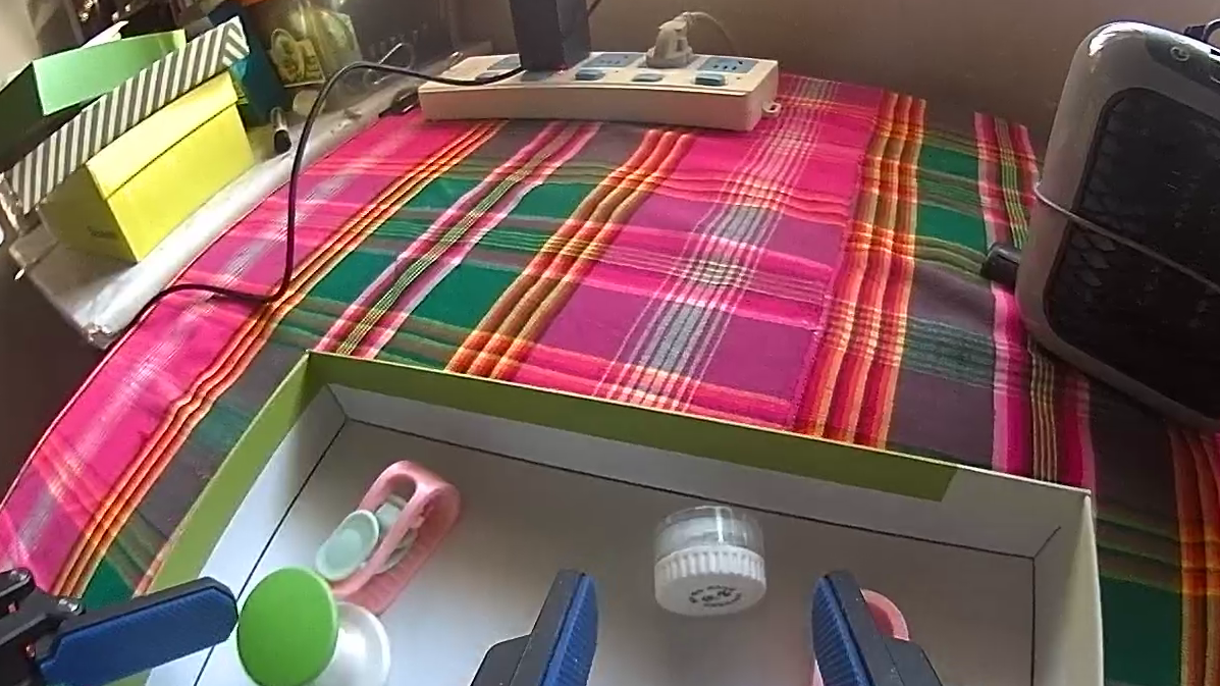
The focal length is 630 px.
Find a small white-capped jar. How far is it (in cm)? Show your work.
Location: (709, 560)
Endpoints: (654, 560), (764, 560)
Size in the image = 764 − 654 = 110 px
Actual size ≈ 2.5 cm
Distance = focal length × actual size ÷ size in the image = 630 × 2.5 ÷ 110 = 14.3 cm
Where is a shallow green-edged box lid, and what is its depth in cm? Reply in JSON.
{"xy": [623, 430], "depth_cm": 16.4}
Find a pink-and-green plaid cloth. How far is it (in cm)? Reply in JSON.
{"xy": [704, 277], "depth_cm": 24.9}
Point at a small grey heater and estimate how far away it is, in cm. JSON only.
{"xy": [1204, 226], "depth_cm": 14.0}
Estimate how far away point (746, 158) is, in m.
0.318
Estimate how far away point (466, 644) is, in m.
0.153
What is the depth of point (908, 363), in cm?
21.6
